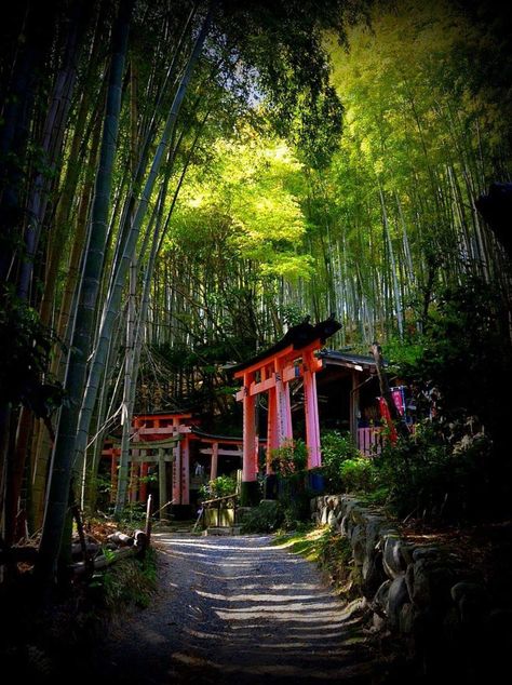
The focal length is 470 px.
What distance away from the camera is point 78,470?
3.02 metres

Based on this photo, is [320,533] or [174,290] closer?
[320,533]

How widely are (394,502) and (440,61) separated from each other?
6134 mm

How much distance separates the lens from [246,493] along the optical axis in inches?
352

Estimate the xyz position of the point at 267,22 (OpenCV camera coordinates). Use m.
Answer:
(0.09, -2.59, 3.80)

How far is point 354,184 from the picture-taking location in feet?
37.0

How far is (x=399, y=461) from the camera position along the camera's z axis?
378cm

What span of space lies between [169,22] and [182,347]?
11446mm

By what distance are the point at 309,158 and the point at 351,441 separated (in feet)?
17.1

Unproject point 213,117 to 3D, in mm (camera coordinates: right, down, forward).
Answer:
(-484, -2556, 5328)

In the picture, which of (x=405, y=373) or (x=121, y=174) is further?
(x=121, y=174)

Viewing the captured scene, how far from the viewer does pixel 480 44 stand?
18.1ft

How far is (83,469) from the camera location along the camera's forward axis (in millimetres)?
3666

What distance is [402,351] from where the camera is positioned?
7.28m

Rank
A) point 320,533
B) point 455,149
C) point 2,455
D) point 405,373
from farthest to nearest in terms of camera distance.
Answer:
point 455,149
point 320,533
point 405,373
point 2,455

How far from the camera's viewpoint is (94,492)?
451 cm

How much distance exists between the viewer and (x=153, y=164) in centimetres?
344

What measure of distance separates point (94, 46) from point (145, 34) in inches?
27.7

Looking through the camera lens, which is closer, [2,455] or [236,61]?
[2,455]

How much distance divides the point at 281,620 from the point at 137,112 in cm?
450

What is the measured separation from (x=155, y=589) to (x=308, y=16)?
193 inches

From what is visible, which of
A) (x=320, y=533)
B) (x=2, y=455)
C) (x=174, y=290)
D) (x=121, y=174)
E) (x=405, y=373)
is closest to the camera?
(x=2, y=455)

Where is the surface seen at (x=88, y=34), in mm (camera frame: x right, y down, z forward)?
(-1156, -2122, 3230)
